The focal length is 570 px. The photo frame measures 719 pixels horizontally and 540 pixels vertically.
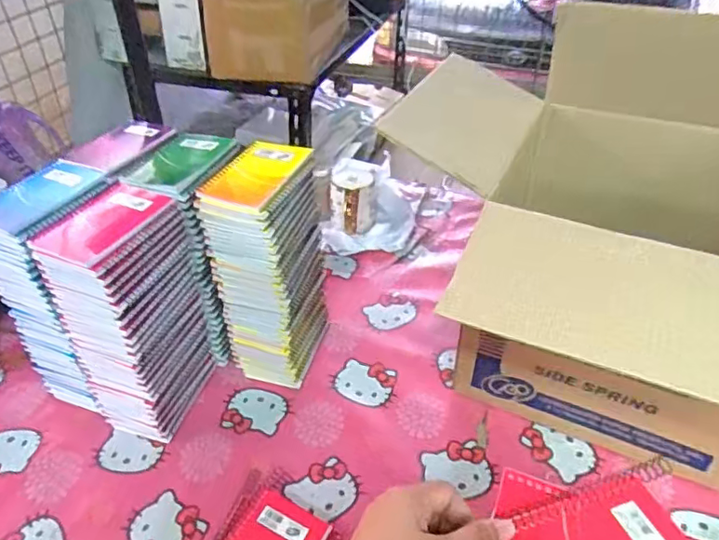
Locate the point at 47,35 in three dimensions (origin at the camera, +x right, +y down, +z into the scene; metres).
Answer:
(-0.653, -0.491, 1.153)

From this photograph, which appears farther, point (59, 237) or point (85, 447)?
point (85, 447)

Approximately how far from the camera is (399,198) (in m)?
1.081

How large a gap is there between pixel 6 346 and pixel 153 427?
1.071ft

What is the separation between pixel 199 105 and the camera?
166.2cm

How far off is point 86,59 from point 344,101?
701mm

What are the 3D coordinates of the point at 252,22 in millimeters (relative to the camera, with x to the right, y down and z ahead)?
(-210, -484, 1105)

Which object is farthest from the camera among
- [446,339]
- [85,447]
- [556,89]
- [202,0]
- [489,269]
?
[202,0]

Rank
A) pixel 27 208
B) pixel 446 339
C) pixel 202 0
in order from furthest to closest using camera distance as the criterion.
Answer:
pixel 202 0 → pixel 446 339 → pixel 27 208

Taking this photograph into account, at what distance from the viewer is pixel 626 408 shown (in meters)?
0.649

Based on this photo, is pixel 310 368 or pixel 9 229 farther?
pixel 310 368

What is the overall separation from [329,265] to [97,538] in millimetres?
518

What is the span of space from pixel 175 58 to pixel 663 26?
0.963 meters

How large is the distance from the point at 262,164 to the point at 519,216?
29.0cm

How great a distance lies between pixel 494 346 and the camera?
0.686 meters

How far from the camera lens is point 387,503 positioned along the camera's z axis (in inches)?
14.19

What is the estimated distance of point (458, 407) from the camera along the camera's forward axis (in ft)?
2.415

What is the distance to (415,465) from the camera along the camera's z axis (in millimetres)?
675

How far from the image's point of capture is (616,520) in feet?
1.262

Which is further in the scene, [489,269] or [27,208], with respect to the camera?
[27,208]

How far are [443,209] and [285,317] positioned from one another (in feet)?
1.670

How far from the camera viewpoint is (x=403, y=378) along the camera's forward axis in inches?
30.58

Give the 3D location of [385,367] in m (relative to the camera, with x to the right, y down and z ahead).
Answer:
(0.035, 0.134, 0.790)
